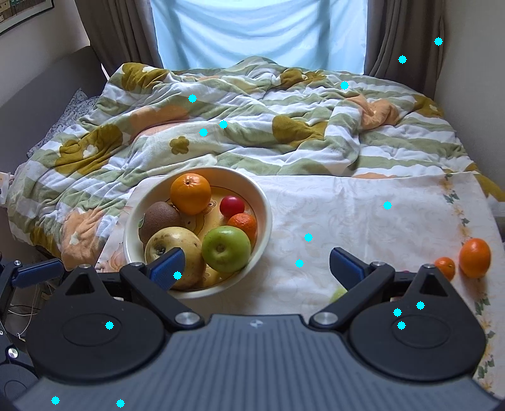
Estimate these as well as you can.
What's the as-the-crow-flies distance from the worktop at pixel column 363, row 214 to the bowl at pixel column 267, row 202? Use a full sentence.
The actual distance between the worktop at pixel column 363, row 214 and the bowl at pixel column 267, row 202 is close to 13.6 centimeters.
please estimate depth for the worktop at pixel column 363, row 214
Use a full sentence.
The distance from the camera to the worktop at pixel column 363, row 214 is 30.0 centimeters.
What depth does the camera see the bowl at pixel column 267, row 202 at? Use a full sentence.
Relative to the camera, the bowl at pixel column 267, row 202 sits at a depth of 28.8 centimeters.
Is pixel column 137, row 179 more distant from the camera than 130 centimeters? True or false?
false
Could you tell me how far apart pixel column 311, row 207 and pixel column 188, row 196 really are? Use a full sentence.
Between pixel column 311, row 207 and pixel column 188, row 196, the distance is 16.3 centimeters.
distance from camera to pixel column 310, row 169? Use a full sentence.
The range from the camera to pixel column 310, row 169 is 53.3 centimeters.
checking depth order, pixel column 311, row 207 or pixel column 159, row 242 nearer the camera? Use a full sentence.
The nearer to the camera, of pixel column 311, row 207 and pixel column 159, row 242, is pixel column 159, row 242.
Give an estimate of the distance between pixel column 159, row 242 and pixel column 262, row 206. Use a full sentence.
A straight line from pixel column 159, row 242 to pixel column 262, row 206 would be 13.0 centimeters long.
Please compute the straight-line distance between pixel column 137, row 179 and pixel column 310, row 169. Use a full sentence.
The distance from pixel column 137, row 179 to pixel column 310, row 169 is 50.1 centimeters.
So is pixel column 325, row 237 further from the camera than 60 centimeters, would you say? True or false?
false
